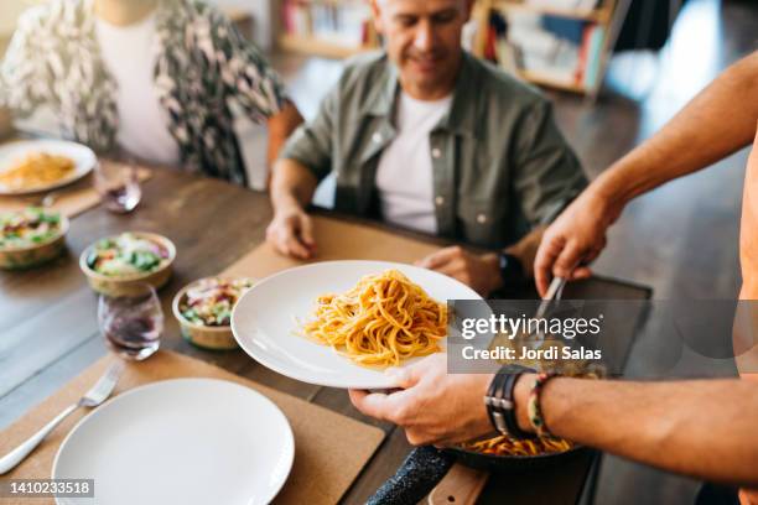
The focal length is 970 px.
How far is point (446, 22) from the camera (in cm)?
160.3
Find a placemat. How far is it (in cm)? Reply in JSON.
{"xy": [335, 248], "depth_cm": 151.0}
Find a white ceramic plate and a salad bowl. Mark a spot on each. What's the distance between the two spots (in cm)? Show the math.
White ceramic plate: pixel (299, 301), depth ≈ 122.3 cm
Salad bowl: pixel (128, 263), depth ≈ 140.1 cm
Difference in the image plane ≈ 26.5 cm
Depth difference = 140.1 − 122.3 = 17.8 cm
Distance = √(difference in the image plane² + depth difference²) = √(26.5² + 17.8²) = 31.9 cm
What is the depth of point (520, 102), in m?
1.645
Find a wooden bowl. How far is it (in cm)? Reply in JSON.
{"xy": [131, 279], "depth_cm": 136.2}
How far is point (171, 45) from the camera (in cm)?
186.3
